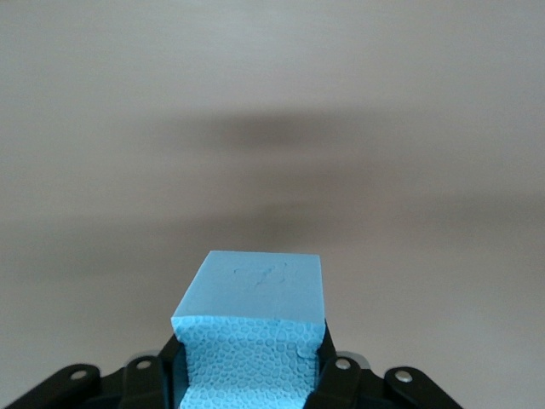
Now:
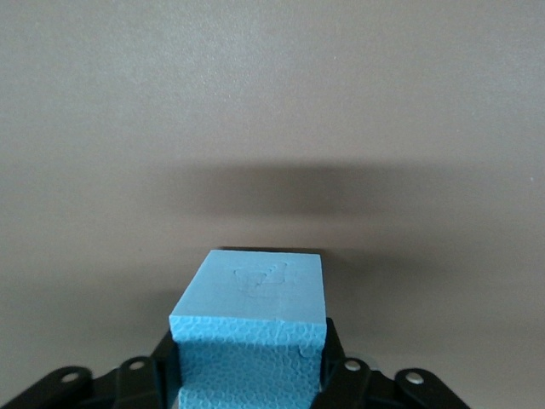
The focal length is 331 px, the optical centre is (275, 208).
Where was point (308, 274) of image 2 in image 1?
moved
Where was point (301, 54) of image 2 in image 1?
out of view
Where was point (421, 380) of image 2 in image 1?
on the gripper
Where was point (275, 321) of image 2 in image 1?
moved
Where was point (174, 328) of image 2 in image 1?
moved
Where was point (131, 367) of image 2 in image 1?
on the gripper
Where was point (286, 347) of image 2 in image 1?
moved
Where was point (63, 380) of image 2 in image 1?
on the gripper
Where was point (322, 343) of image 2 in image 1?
on the gripper
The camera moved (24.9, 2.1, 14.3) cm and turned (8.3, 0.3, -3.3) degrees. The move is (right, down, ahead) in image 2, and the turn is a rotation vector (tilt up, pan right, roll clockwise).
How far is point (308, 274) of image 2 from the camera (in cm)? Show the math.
Same point in image 1: it moved, so can't triangulate
Depth ≈ 15.7 cm
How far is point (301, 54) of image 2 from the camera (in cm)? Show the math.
Same point in image 1: out of view, so can't triangulate
Depth ≈ 17.2 cm
